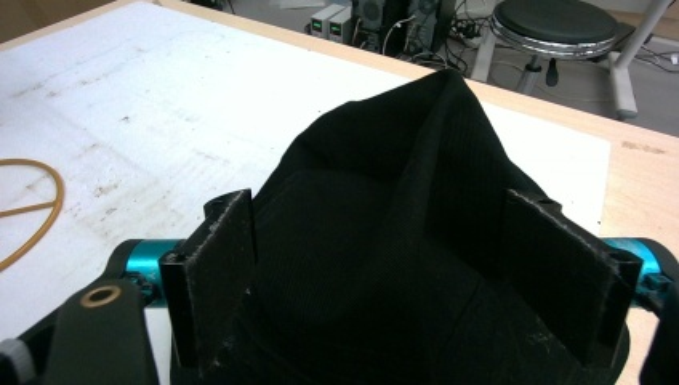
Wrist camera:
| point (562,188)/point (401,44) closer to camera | point (562,188) |
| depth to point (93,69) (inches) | 18.9 |
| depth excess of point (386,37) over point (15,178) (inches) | 49.5 |
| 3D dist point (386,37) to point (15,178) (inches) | 60.3 |
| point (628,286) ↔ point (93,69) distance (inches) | 23.7 |
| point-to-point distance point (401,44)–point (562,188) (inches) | 61.1 |
